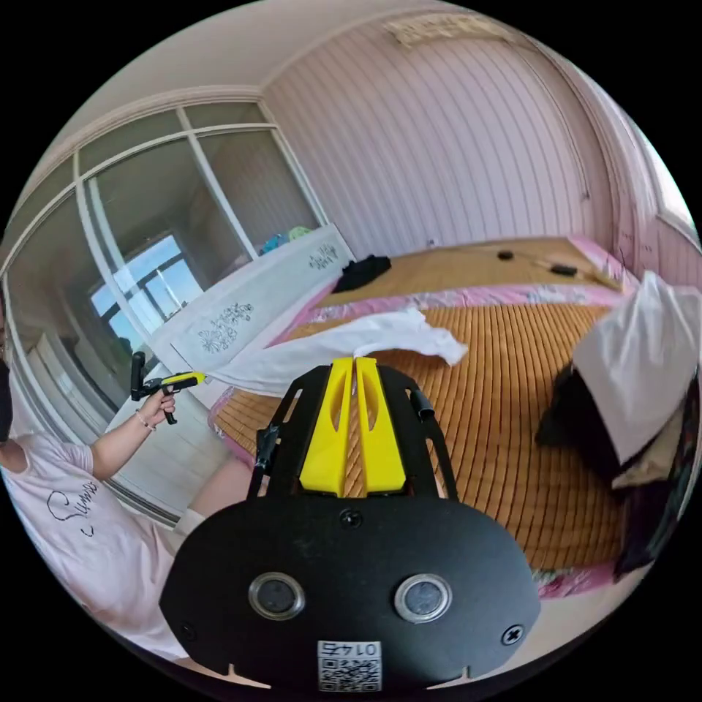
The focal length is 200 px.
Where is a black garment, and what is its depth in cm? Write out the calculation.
Pixel: (357, 274)
Opposite edges: (338, 280), (390, 263)
Apparent span = √((390 − 338)² + (280 − 263)²) = 55 px
Actual span ≈ 45.4 cm
Depth = focal length × actual span / apparent span = 200 × 45.4 / 55 = 165.1 cm
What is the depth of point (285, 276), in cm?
146.6
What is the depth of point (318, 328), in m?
1.178
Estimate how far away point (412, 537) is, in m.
0.038
